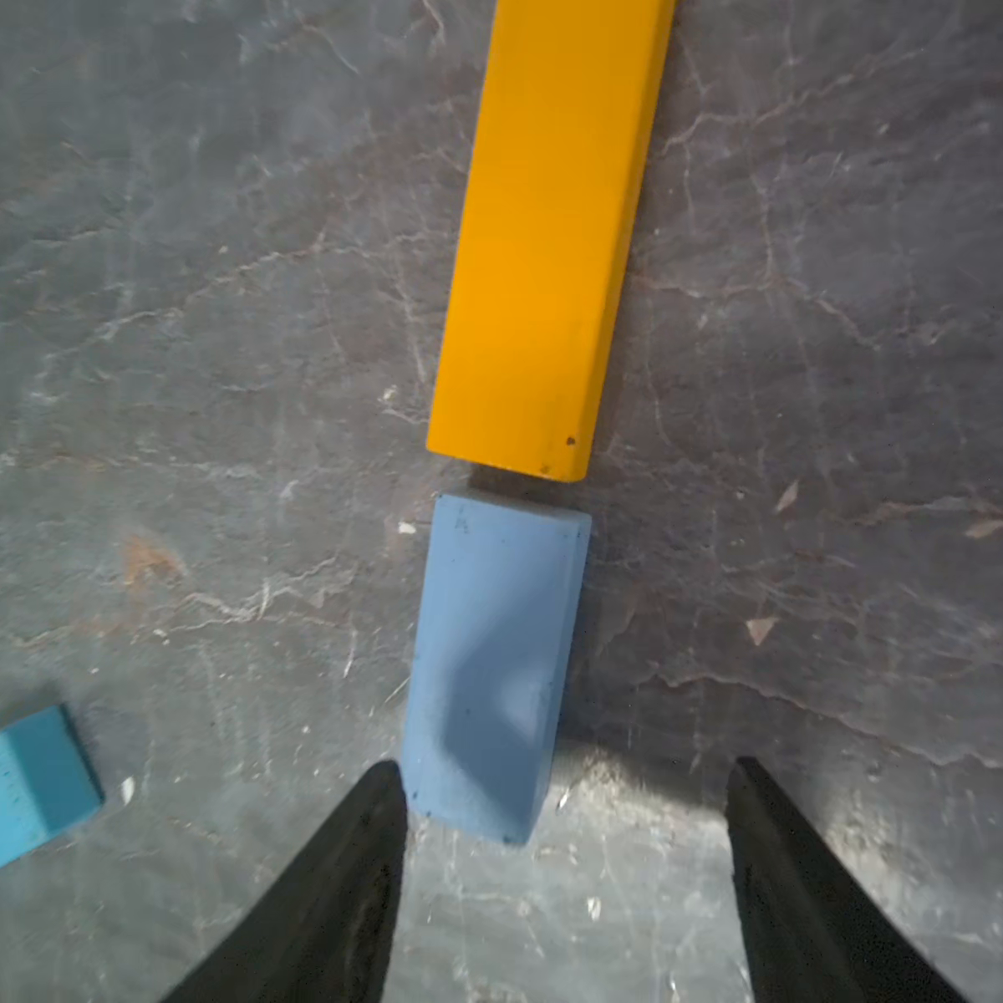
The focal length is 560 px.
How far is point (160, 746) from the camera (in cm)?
14.6
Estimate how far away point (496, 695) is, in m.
0.106
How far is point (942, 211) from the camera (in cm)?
9.8
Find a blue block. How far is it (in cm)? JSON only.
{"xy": [16, 788], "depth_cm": 13.9}
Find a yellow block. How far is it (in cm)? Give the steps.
Pixel: (573, 57)
Edges: (464, 214), (628, 242)
Apparent span = sqrt((628 - 464)**2 + (242 - 214)**2) = 166 px
Actual span ~ 3.0 cm
Depth = focal length * actual span / apparent span = 560 * 3.0 / 166 = 10.1 cm
